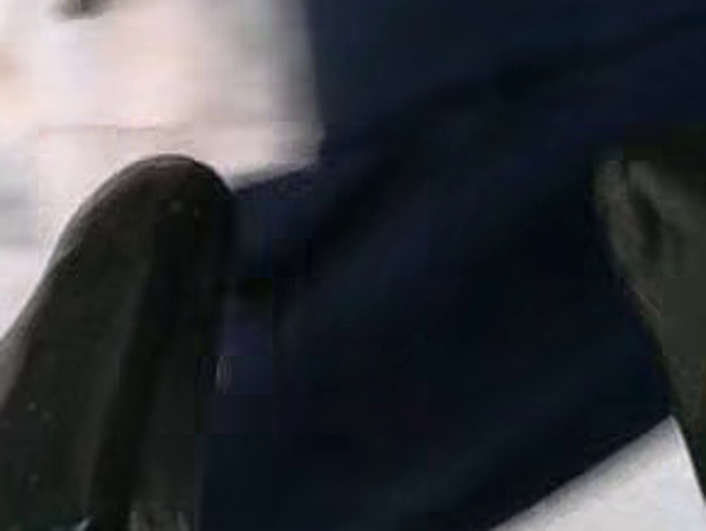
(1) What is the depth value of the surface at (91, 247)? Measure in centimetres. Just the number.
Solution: 7.6
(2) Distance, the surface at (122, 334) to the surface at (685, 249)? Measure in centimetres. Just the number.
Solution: 5.0
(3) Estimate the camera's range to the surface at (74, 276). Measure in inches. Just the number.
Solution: 2.8
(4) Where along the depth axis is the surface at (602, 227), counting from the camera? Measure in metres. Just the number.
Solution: 0.104
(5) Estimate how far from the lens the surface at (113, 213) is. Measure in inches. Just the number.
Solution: 3.2
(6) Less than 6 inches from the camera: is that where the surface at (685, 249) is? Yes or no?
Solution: yes
